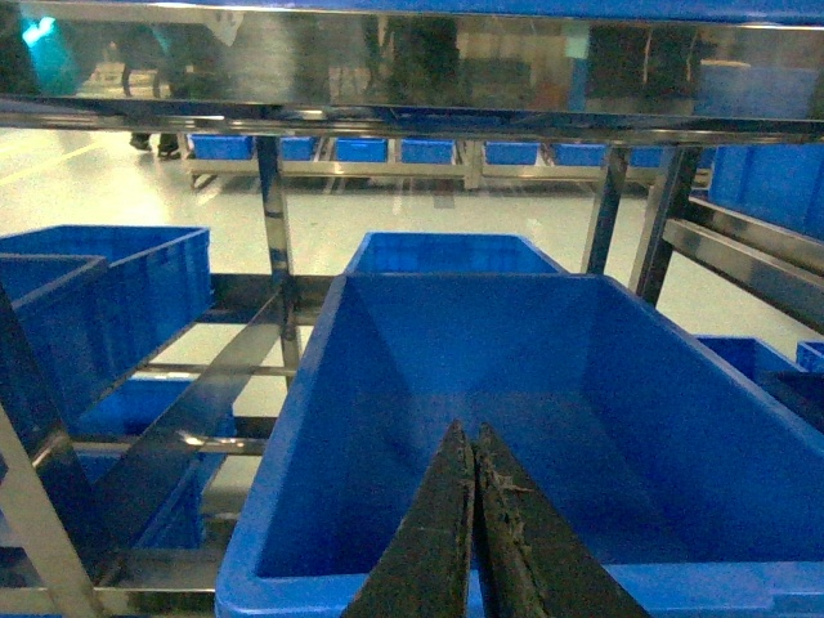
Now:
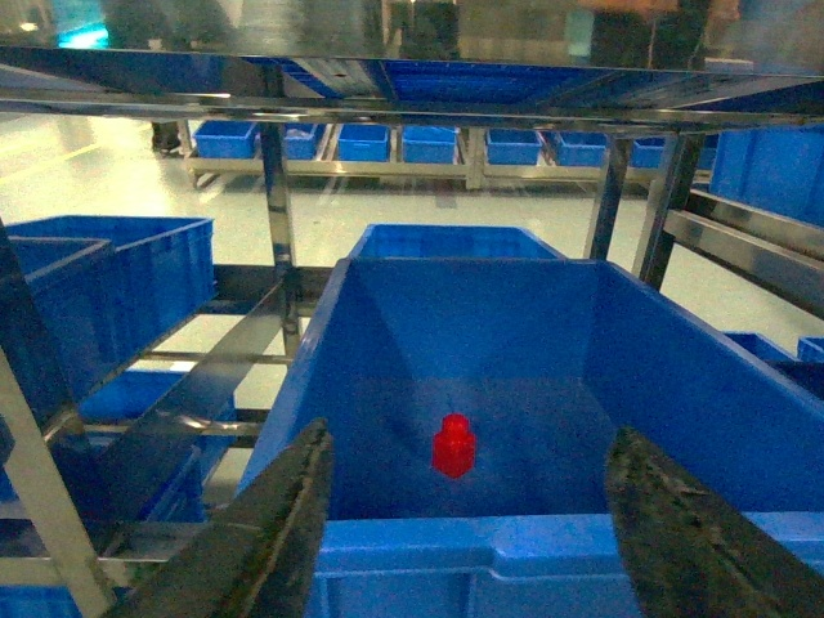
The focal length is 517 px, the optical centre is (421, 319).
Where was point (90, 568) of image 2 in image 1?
[87, 598]
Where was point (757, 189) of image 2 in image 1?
[756, 196]
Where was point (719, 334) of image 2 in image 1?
[716, 355]
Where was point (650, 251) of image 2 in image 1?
[649, 258]
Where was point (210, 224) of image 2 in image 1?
[207, 233]
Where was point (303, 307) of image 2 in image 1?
[301, 315]
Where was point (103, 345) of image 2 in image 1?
[98, 361]
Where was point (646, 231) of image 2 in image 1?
[645, 238]
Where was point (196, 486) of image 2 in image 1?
[194, 498]
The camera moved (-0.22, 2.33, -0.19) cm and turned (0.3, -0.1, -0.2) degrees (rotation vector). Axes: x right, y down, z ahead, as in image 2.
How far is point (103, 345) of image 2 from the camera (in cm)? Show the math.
Same point in image 1: (98, 361)
Lens distortion: small
Corrected for the turn = (98, 361) rotated by (-0.3, 0.1, 0.2) degrees = (99, 363)
Shift in y = 363 − 345 = 18 px
Pixels from centre = 363 − 319 = 44 px
Depth = (focal length × move down − pixels from centre × move ahead) / shift = (517 × 2.33 − 44 × (-0.19)) / 18 = (1204.61 − (-8.36)) / 18 = 1212.97 / 18 = 67.4 cm
